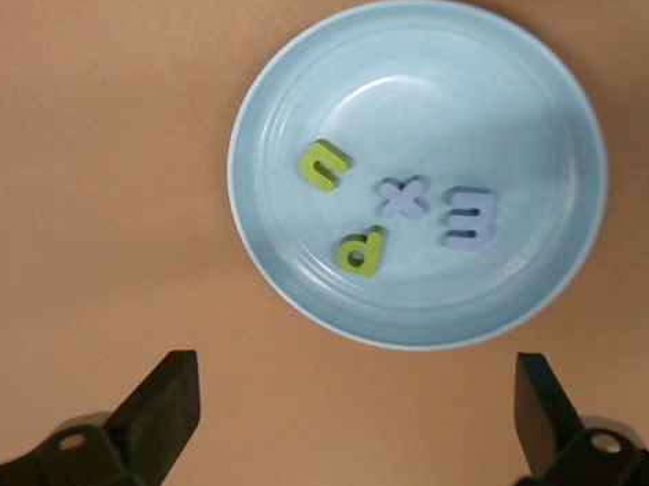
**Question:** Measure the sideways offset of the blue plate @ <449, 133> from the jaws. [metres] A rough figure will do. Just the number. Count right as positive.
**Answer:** +0.04

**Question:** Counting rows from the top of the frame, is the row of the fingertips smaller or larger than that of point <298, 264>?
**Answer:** larger

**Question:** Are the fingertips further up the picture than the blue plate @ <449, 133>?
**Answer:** no

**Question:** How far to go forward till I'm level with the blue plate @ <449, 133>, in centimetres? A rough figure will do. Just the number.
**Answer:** 14

